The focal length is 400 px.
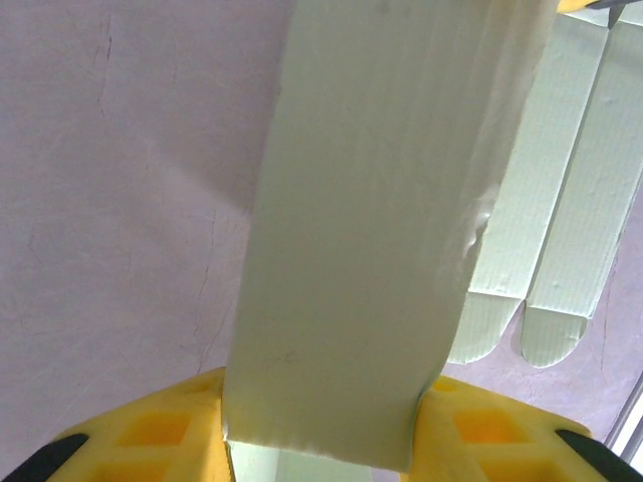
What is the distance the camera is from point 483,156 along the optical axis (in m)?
0.063

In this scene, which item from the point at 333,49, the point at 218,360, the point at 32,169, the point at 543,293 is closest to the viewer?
the point at 333,49

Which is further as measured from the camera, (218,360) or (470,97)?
(218,360)

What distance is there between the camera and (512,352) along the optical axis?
8.62 inches

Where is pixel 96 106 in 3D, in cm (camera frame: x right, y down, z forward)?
(-9.3, -5.7, 16.5)

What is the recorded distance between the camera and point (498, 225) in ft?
0.667

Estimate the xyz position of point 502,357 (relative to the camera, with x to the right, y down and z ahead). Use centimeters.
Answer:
(10.4, 6.5, 21.9)

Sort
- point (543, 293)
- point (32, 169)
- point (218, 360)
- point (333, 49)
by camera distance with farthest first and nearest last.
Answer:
point (543, 293), point (218, 360), point (32, 169), point (333, 49)

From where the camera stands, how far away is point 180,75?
0.168 meters

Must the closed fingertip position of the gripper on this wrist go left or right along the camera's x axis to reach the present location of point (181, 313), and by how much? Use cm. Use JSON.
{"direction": "left", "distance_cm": 6.5}

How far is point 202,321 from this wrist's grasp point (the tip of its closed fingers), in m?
0.111

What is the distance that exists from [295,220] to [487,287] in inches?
6.83

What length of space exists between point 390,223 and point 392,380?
2.9 cm

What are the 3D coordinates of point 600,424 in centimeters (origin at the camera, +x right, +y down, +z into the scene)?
(17.3, 11.1, 23.8)

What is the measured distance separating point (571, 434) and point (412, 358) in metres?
0.027

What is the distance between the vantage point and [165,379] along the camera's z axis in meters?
0.191

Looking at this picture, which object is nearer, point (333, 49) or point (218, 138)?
point (333, 49)

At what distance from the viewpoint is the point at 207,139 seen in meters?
0.174

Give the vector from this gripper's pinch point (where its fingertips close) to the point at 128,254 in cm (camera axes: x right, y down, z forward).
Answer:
(-8.6, -3.0, 8.5)

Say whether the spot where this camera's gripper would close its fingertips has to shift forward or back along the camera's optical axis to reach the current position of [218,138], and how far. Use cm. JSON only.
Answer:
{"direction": "forward", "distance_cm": 8.2}

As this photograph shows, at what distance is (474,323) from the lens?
212 millimetres

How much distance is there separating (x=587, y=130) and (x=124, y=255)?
0.237 metres

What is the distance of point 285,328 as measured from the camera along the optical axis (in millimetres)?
70

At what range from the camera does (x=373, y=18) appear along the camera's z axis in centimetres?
6.0

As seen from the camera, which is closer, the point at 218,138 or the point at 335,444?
the point at 335,444

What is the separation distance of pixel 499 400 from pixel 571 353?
0.192 m
